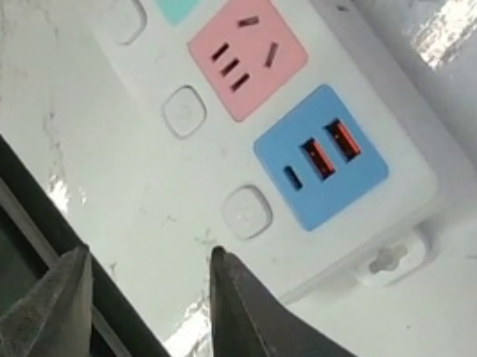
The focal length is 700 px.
The real width of the socket at [246, 52] is roughly 32 mm.
The camera is separated from the socket at [246, 52] by 226 mm.
